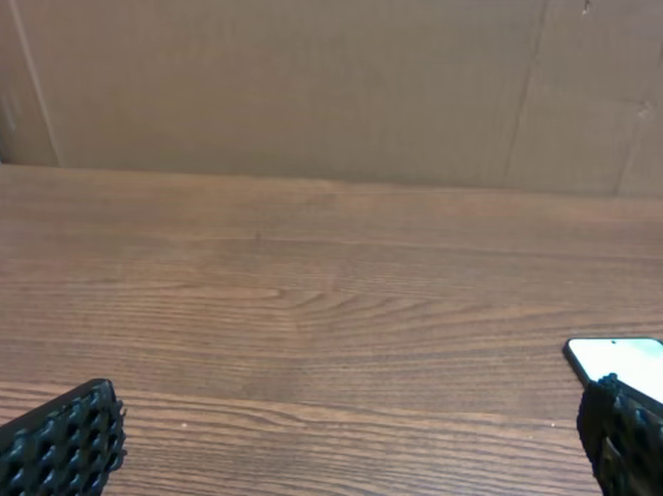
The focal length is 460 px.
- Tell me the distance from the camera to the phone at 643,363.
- 32.6 centimeters.
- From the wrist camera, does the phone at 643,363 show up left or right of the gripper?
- Right.
